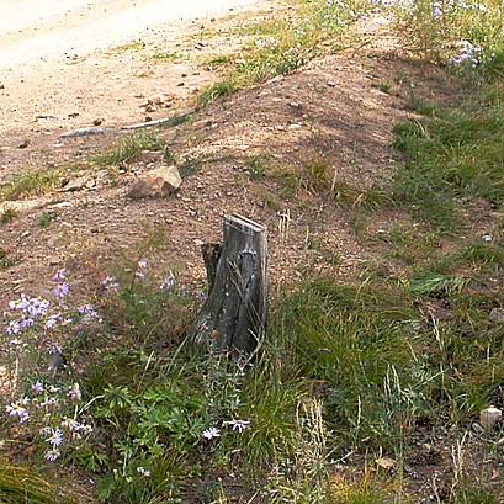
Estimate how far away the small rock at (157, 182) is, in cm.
509.8
